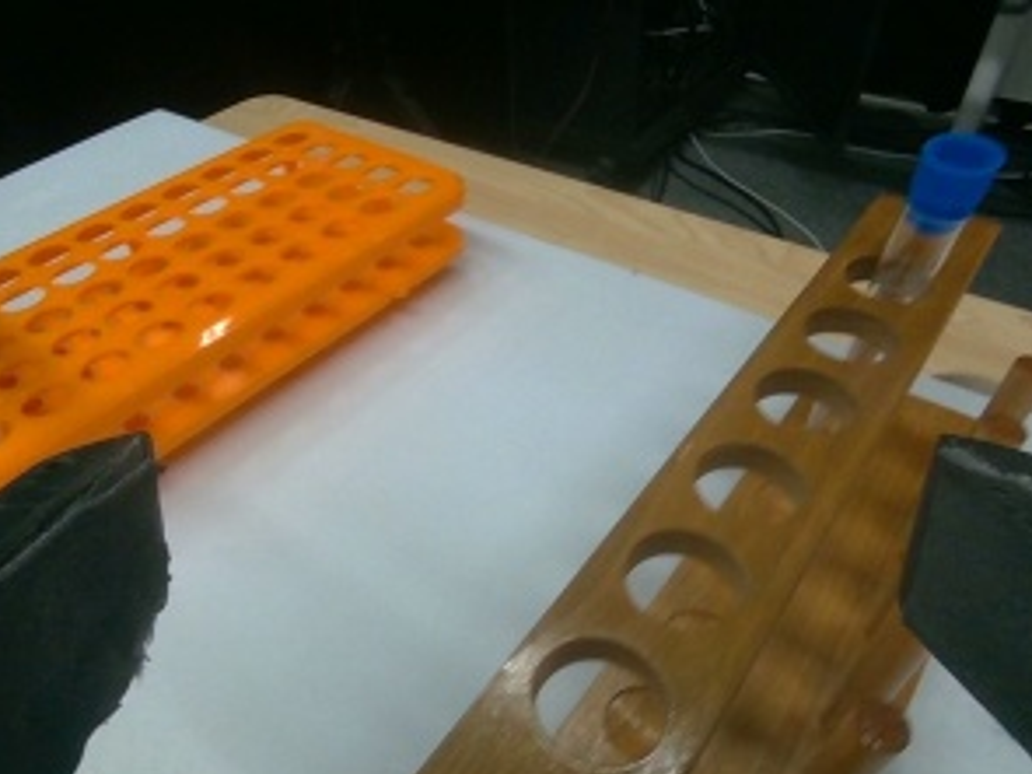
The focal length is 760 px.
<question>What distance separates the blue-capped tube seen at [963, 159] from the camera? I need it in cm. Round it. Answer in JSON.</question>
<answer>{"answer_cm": 18}</answer>
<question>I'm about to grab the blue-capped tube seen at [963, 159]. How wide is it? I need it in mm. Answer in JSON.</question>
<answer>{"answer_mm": 14}</answer>
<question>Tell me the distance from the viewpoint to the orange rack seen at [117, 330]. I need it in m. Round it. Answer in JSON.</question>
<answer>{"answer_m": 0.28}</answer>
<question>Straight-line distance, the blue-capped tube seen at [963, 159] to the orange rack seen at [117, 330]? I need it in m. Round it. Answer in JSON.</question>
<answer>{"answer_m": 0.27}</answer>
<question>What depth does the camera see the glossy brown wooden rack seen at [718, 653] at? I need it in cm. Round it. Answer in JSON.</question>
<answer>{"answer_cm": 13}</answer>
